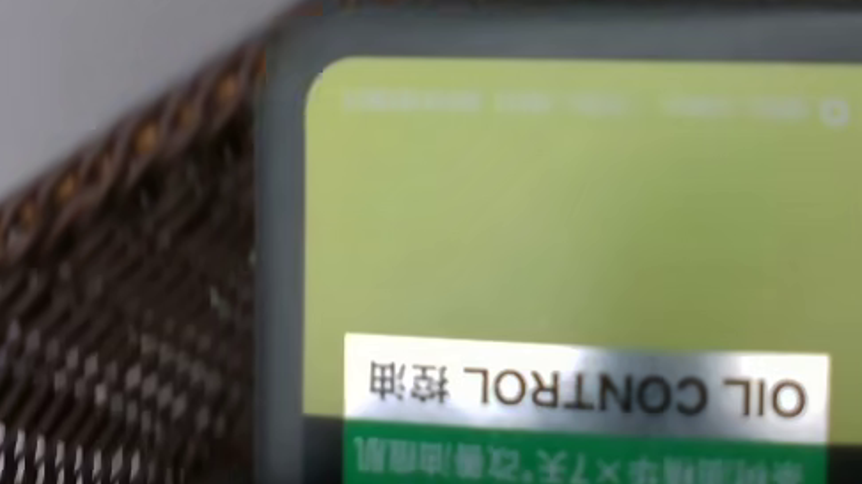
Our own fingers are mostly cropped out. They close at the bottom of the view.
Q1. Looking at the gripper, is the dark basket seen at (x=98, y=286) off to its left or its right? Reply in plain English.
A1. With the gripper as reference, the dark basket seen at (x=98, y=286) sits to the left.

Q2. How far is it, along the gripper's heading, from the fingertips to the dark basket seen at (x=98, y=286) (centimetres)? Reply in plain English.
A2. The gripper's remaining advance to be level with the dark basket seen at (x=98, y=286) is 14.3 cm.

